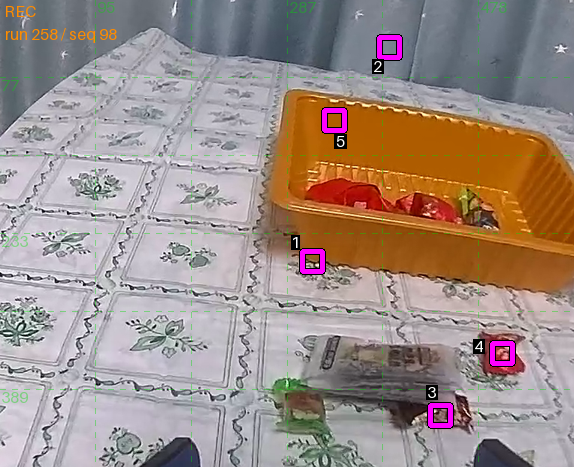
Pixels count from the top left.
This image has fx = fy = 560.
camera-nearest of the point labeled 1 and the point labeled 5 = The point labeled 1
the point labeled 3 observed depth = 29.5cm
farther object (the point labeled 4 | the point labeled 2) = The point labeled 2
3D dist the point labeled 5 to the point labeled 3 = 32.2cm
